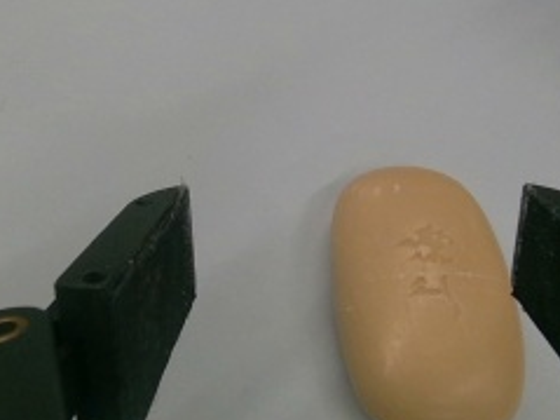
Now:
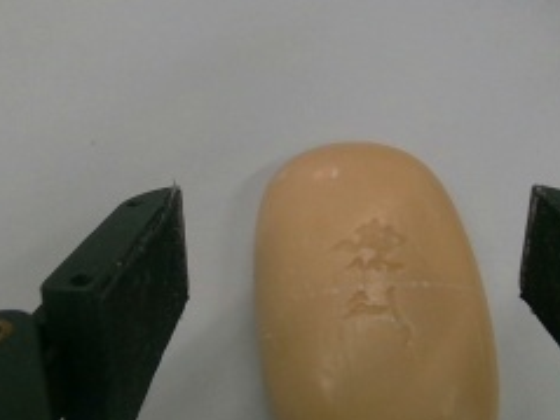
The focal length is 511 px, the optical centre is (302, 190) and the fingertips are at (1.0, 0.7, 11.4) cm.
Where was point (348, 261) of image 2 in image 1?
[410, 254]
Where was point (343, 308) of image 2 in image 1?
[408, 289]
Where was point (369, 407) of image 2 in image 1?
[430, 362]
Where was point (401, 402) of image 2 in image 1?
[454, 360]
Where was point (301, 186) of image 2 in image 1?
[369, 197]
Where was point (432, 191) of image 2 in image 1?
[470, 205]
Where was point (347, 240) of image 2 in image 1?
[409, 239]
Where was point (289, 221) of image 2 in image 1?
[362, 223]
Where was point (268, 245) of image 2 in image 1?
[345, 241]
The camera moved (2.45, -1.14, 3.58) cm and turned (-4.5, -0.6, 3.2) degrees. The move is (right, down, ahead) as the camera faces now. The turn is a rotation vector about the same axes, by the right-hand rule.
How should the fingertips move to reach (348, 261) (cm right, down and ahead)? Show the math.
In image 1: (410, 254)
Lens distortion: small
With the camera's turn undone = (410, 254) rotated by (4.5, 0.6, -3.2) degrees = (417, 207)
Shift in x = 417 - 348 = 69 px
Pixels from centre = 417 - 302 = 115 px
Depth = (focal length · move right - pixels from centre · move ahead) / shift = (511 · 2.45 - 115 · 3.58) / 69 = (1251.95 - 411.7) / 69 = 840.25 / 69 = 12.2 cm
Right of the camera = (x - centre x) · depth / focal length = (348 - 302) · 12.2 / 511 = 1.1 cm
Down from the camera = (y - centre y) · depth / focal length = (261 - 190) · 12.2 / 511 = 1.7 cm
Offset = (right, down, depth) - fingertips = (1.1, 1.7, 12.2) - (1.0, 0.7, 11.4) = (0.1, 1.0, 0.8) cm
Between the fingers? maybe
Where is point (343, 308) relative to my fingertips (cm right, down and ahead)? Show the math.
In image 1: (408, 289)
Lens distortion: small
With the camera's turn undone = (408, 289) rotated by (4.5, 0.6, -3.2) degrees = (417, 242)
Shift in x = 417 - 343 = 74 px
Pixels from centre = 417 - 302 = 115 px
Depth = (focal length · move right - pixels from centre · move ahead) / shift = (511 · 2.45 - 115 · 3.58) / 74 = (1251.95 - 411.7) / 74 = 840.25 / 74 = 11.4 cm
Right of the camera = (x - centre x) · depth / focal length = (343 - 302) · 11.4 / 511 = 0.9 cm
Down from the camera = (y - centre y) · depth / focal length = (308 - 190) · 11.4 / 511 = 2.6 cm
Offset = (right, down, depth) - fingertips = (0.9, 2.6, 11.4) - (1.0, 0.7, 11.4) = (-0.1, 1.9, 0.0) cm
Between the fingers? maybe
